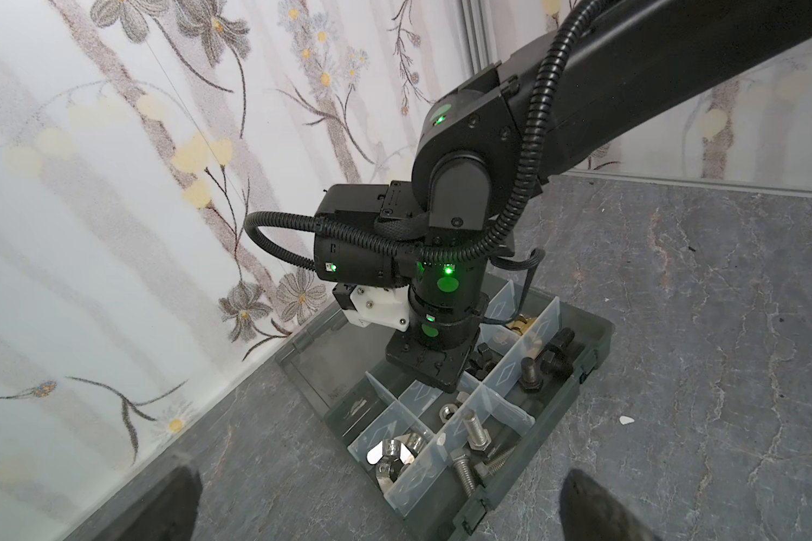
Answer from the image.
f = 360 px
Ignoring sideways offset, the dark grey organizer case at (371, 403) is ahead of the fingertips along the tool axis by 298 mm.
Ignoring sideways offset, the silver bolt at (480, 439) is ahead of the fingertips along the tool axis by 206 mm.
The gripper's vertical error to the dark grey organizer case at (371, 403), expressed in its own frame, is 273 mm down.
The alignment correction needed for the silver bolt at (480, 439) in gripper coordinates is 111 mm right and 230 mm down.
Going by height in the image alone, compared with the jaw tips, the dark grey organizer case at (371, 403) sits higher.
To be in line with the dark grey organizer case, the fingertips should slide 4 mm left.
